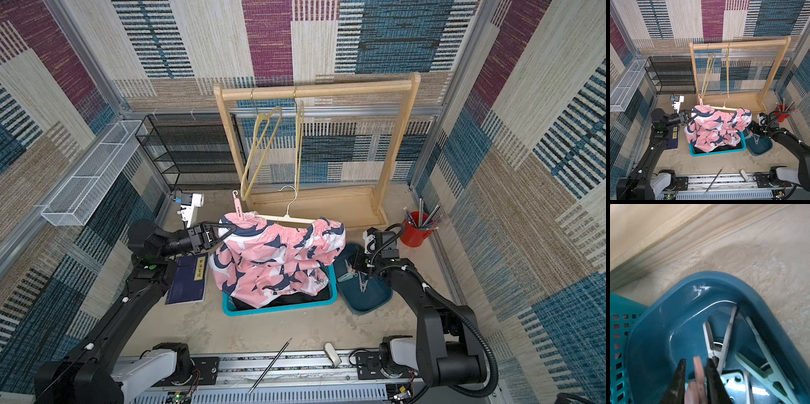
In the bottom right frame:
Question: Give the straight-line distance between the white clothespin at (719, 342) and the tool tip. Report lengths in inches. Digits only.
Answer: 2.2

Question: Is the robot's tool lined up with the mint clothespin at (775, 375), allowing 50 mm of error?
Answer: No.

